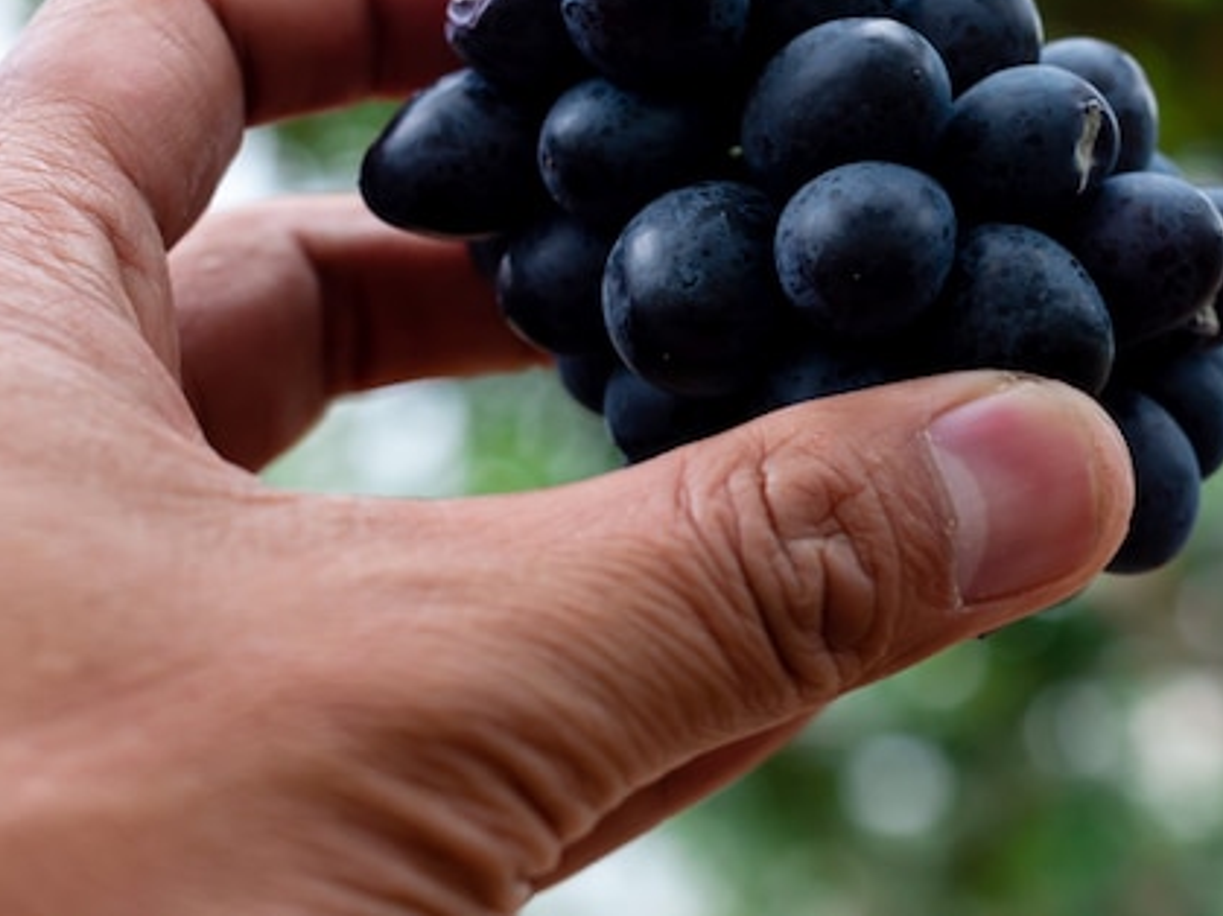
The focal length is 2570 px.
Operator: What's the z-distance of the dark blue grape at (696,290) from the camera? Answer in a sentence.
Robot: That's 21.2 centimetres.
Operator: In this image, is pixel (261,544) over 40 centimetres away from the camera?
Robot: no
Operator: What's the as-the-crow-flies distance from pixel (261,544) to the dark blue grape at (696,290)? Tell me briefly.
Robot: 4.0 centimetres
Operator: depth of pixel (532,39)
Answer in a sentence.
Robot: I'd say 23.0 centimetres.
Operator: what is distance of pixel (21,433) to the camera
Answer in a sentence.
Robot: It's about 20.2 centimetres away.
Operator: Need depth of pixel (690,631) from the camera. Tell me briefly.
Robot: Close to 20.7 centimetres.
